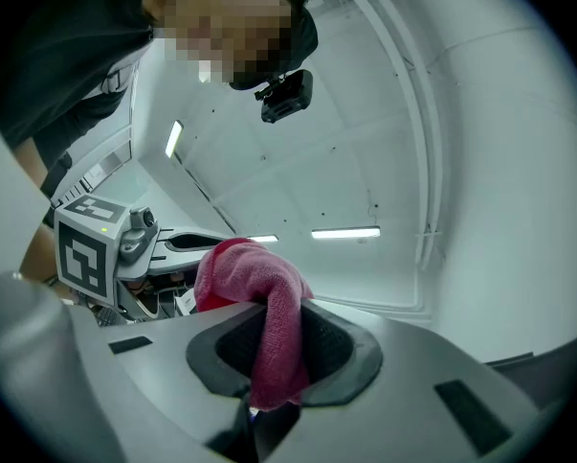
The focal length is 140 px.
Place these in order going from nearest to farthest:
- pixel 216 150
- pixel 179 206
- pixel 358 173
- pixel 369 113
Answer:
pixel 369 113
pixel 358 173
pixel 216 150
pixel 179 206

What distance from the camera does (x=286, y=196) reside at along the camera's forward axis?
9.984 feet

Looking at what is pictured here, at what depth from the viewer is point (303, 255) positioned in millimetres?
4226

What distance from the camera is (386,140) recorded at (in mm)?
1525

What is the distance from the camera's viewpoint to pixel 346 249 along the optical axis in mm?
3256

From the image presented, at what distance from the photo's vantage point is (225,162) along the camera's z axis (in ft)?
9.806

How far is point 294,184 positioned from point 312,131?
104.1cm

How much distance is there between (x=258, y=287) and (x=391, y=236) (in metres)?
3.148

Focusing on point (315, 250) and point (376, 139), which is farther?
point (315, 250)

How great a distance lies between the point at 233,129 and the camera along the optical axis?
7.658 ft

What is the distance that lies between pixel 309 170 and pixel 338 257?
7.359ft

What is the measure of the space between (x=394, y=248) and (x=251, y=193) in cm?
343.5

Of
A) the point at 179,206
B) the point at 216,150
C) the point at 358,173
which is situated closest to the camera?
the point at 358,173

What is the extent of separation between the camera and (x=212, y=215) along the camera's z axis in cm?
452.8

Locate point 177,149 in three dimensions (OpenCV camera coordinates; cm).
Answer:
(-327.5, -243.9, 328.3)

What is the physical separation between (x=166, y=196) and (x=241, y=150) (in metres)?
2.755

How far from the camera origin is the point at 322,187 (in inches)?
98.83

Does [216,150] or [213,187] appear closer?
[216,150]

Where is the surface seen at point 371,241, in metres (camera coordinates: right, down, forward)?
(1.733, 0.202, 2.785)

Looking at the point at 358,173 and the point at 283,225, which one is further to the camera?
the point at 283,225

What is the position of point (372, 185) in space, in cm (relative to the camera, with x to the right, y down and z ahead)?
(134.9, -73.1, 207.7)

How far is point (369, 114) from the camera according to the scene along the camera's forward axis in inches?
55.32

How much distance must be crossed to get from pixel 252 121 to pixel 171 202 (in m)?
3.285
